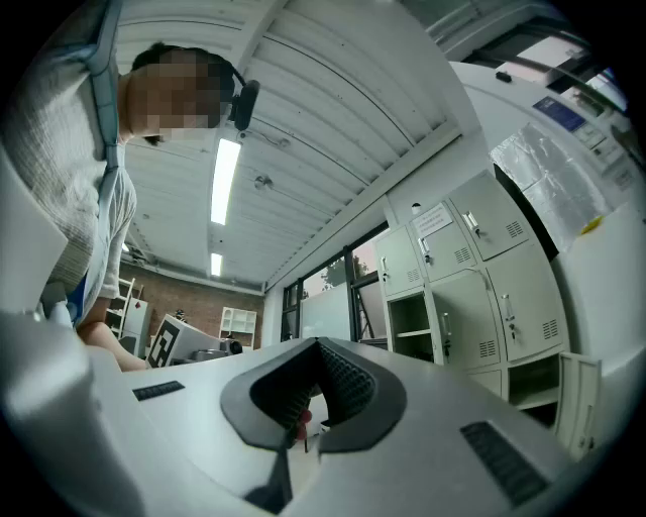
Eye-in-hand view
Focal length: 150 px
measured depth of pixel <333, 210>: 7.1 ft.
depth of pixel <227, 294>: 13.3 ft.
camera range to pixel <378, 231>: 6.7 ft.
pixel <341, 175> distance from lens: 5.4 ft.
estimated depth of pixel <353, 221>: 6.6 ft.
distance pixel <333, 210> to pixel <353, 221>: 1.2 ft.
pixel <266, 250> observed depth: 9.9 ft.
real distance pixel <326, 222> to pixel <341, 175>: 2.7 ft.
